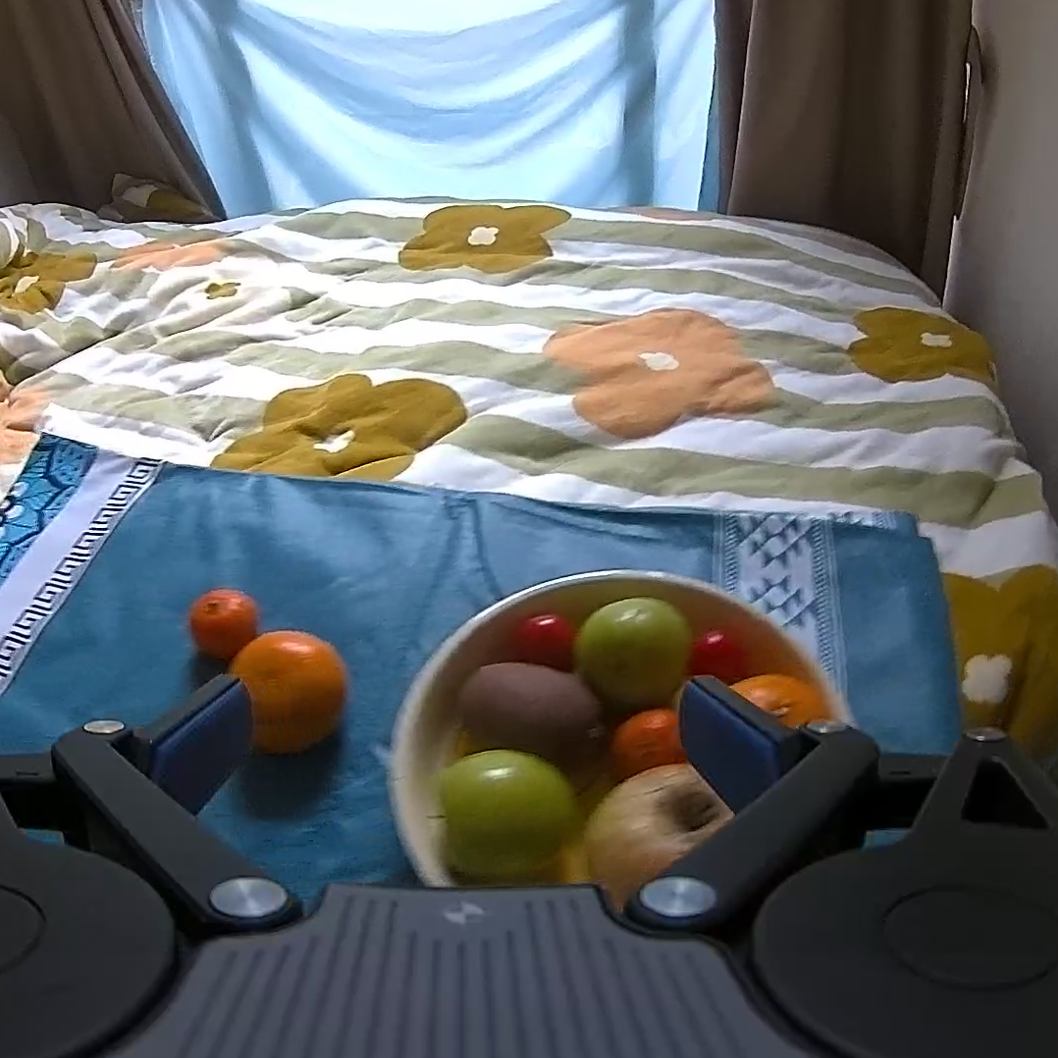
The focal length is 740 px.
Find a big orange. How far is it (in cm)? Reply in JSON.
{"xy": [294, 677], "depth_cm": 31.9}
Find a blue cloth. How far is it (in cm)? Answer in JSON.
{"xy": [518, 61], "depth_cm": 134.1}
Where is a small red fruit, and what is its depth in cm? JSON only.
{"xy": [546, 642], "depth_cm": 33.6}
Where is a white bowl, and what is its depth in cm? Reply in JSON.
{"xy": [426, 739], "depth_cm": 31.1}
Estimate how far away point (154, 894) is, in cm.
5.5
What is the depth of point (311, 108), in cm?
148.5
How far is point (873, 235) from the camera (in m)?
1.230
